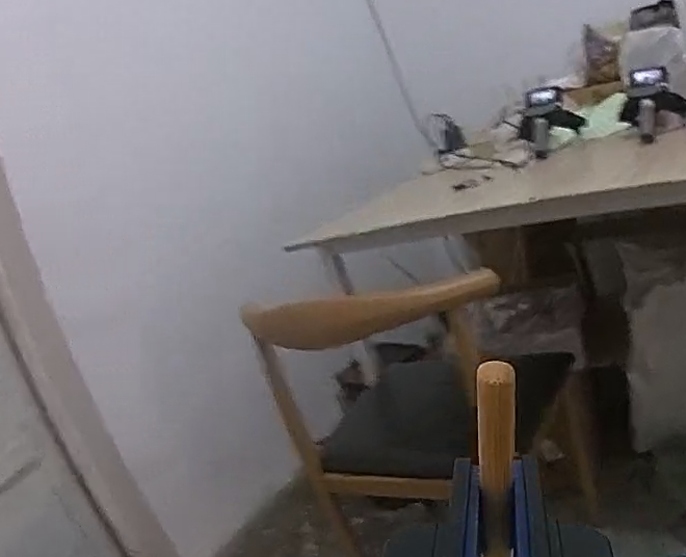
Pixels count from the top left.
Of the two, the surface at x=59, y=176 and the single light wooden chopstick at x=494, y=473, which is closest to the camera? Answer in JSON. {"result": "single light wooden chopstick at x=494, y=473"}
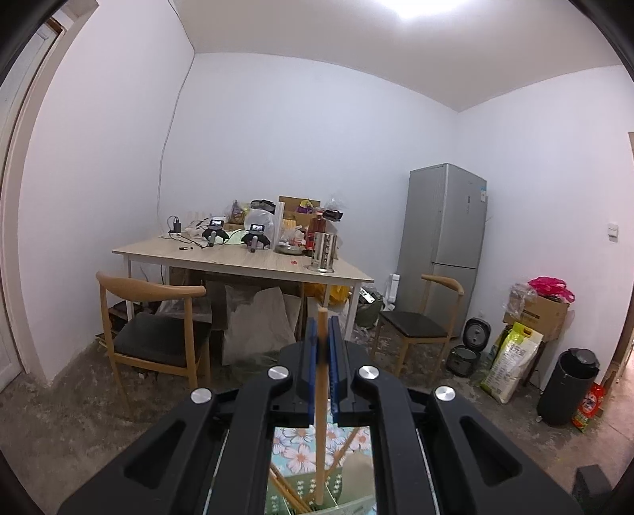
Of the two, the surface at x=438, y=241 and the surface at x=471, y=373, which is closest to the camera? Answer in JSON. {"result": "surface at x=471, y=373"}
